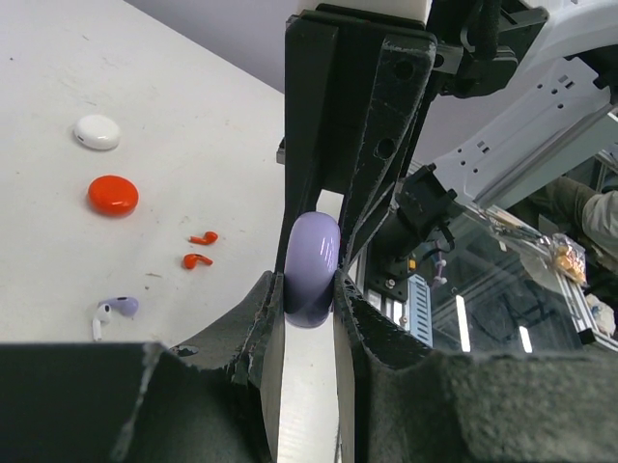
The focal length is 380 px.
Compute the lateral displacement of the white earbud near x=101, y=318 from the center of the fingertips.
186 millimetres left
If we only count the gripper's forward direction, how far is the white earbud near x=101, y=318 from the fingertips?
73 millimetres
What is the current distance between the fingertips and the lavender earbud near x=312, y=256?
14 millimetres
